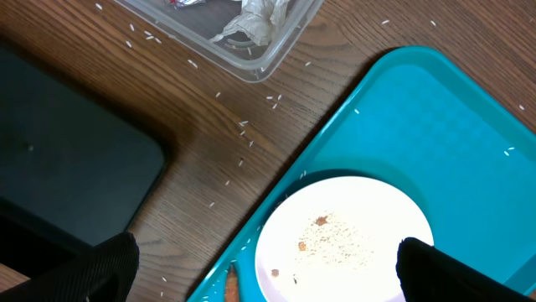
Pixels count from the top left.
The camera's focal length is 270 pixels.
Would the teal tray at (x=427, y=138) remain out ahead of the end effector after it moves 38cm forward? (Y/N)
N.

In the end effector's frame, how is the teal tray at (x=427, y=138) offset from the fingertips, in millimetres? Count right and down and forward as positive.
[164, 38, 185]

